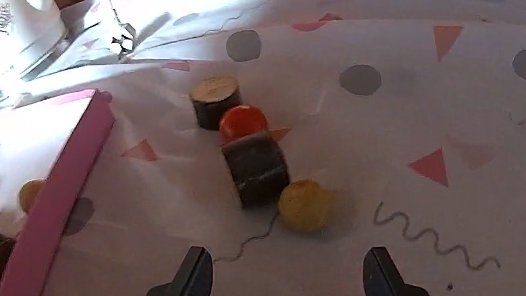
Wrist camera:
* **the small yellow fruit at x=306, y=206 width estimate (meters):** 0.027
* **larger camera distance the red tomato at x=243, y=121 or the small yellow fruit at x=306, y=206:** red tomato
